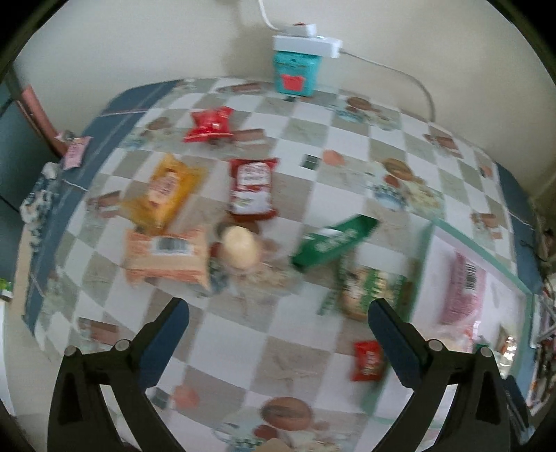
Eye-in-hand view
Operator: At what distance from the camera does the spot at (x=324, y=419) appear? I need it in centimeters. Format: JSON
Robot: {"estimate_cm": 15.0}
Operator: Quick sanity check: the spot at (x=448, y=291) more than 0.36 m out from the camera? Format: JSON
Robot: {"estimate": false}
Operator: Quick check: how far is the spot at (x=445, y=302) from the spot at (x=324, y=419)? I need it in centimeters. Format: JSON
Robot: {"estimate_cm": 18.8}
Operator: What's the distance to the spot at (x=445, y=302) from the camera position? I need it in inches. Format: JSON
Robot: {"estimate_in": 7.4}
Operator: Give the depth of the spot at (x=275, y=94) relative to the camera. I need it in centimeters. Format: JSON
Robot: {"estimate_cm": 34.0}
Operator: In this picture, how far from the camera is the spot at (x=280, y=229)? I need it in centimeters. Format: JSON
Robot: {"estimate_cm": 23.0}
